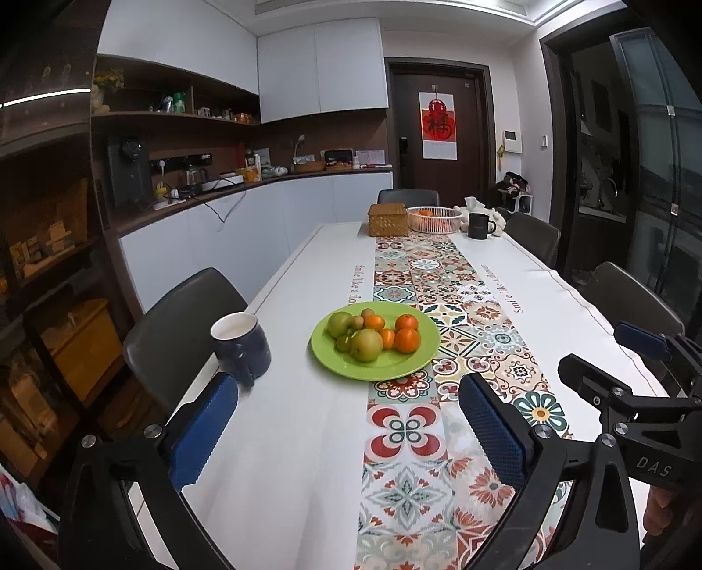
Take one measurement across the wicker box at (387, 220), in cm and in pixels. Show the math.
Actual size ≈ 15.8 cm
Edge pixels: (368, 220), (408, 220)
Size in the image = 408 − 368 = 40 px
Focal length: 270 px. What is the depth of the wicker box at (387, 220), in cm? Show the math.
Distance from the camera = focal length × actual size / size in the image = 270 × 15.8 / 40 = 106.7 cm
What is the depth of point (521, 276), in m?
0.659
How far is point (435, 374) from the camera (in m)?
0.385
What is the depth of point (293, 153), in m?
2.128
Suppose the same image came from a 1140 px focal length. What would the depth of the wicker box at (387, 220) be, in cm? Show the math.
Distance from the camera = focal length × actual size / size in the image = 1140 × 15.8 / 40 = 450.3 cm
